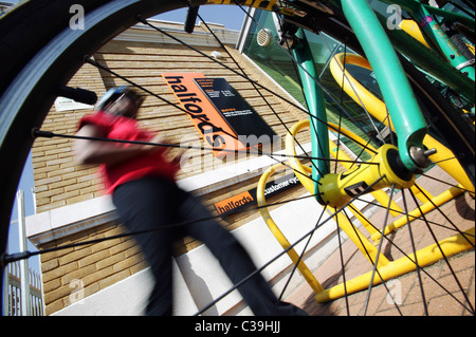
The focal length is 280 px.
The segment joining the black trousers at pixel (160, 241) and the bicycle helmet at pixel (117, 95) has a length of 0.91 m.
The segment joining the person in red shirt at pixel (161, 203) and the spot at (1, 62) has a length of 0.77 m.
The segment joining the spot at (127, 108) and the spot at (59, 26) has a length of 0.60 m.
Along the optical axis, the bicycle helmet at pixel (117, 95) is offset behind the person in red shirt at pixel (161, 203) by 0.31 m.
